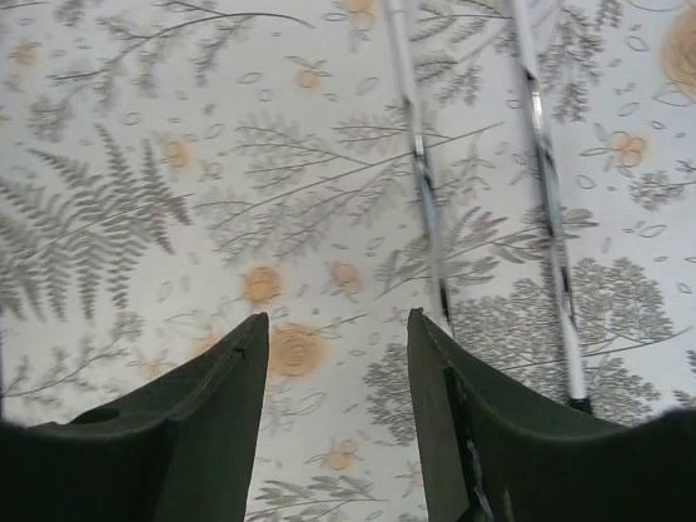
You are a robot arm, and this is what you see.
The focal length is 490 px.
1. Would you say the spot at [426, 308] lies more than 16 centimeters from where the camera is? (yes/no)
Yes
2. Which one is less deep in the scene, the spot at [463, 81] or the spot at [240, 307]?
It's the spot at [463, 81].
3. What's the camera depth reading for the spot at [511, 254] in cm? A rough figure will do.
Maybe 24 centimeters.
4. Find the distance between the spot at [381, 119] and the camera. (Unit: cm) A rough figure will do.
24 centimeters.
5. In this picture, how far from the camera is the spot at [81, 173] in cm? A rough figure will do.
I'd say 26 centimeters.
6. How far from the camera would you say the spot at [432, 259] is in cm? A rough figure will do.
I'd say 25 centimeters.
